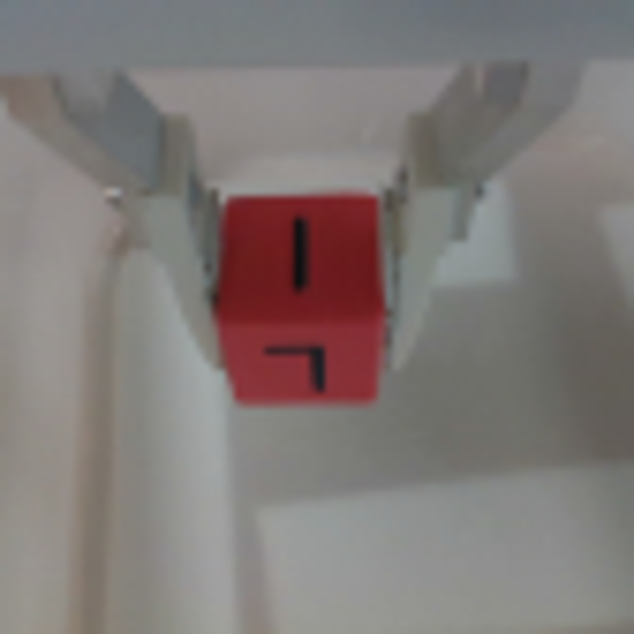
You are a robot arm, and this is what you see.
Prompt: Is the distance from the camera to the spot at pixel 562,237 smaller than the distance from the camera to the white bin floor at 320,509?
Response: No.

Prompt: camera to the spot at pixel 486,388 distance pls
Answer in cm. Just the number.
Response: 28.6

Prompt: Along the viewing direction, how far away is the spot at pixel 275,124 in cm? Just the number.
Response: 32.3

Prompt: Work out how far the spot at pixel 569,184 is from the camera's viewpoint. Answer in cm. Just the number.
Response: 32.8

Prompt: Please tell me the depth of the spot at pixel 426,486 as seen from the camera. Answer in cm. Just the number.
Response: 26.9

Prompt: From the camera, how far is the spot at pixel 184,94 in cm? Just the number.
Response: 30.4

